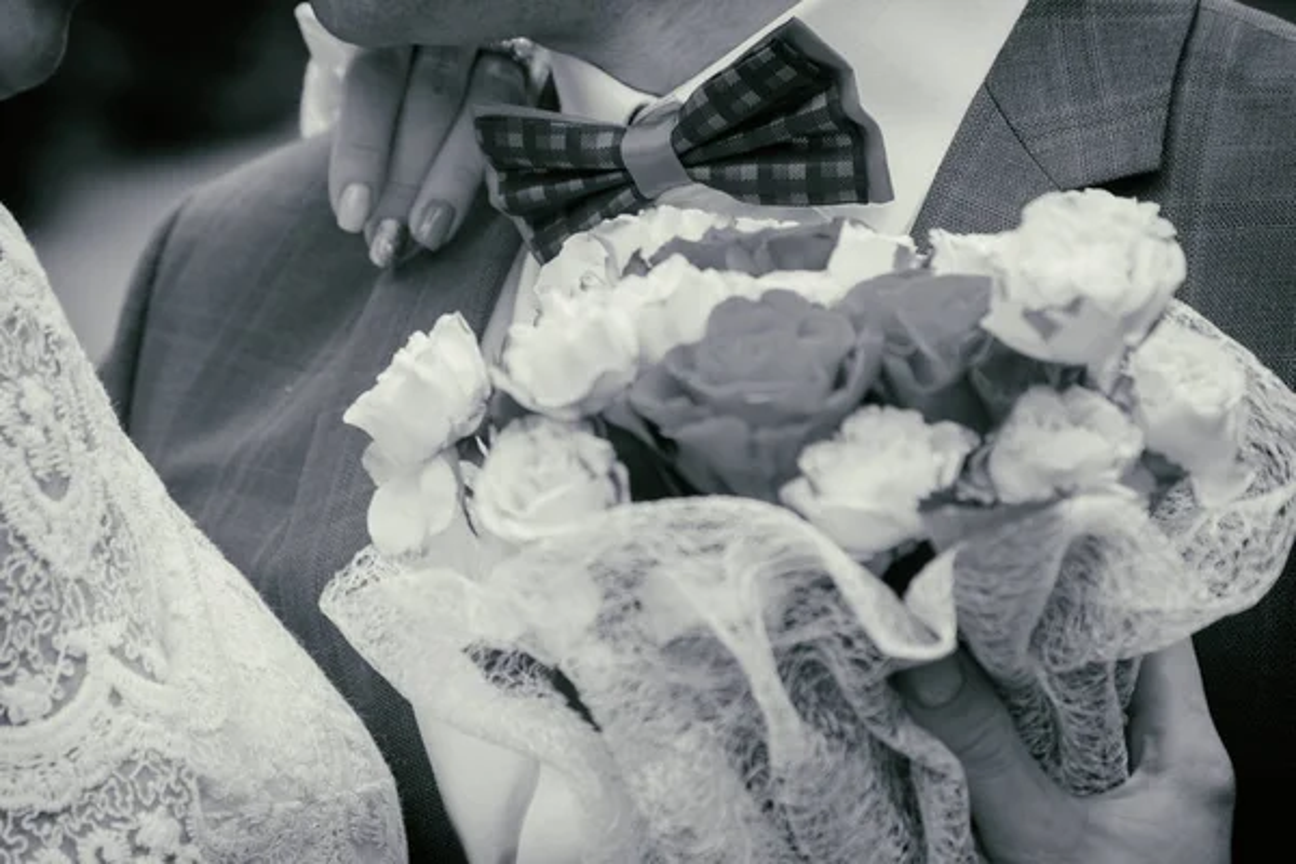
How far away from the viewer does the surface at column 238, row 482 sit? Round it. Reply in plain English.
Depth: 92 centimeters.
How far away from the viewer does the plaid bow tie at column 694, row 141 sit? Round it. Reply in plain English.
Depth: 80 centimeters.
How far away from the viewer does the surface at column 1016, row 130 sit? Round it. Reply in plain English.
Depth: 81 centimeters.
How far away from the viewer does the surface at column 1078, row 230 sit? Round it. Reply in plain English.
Depth: 62 centimeters.
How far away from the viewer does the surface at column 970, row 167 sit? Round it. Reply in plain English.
Depth: 80 centimeters.
